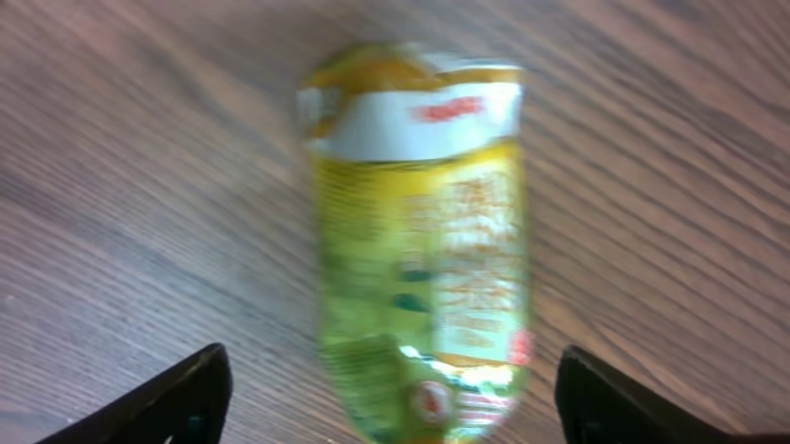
what's the side-to-side gap from the fingers to the packet
Report lengths in mm.
right: 6
How far is the packet beyond where the jaws currently end, along the gripper axis? Report lengths in mm.
55
Is it an upward or downward move in the gripper's image to point at the packet?
up
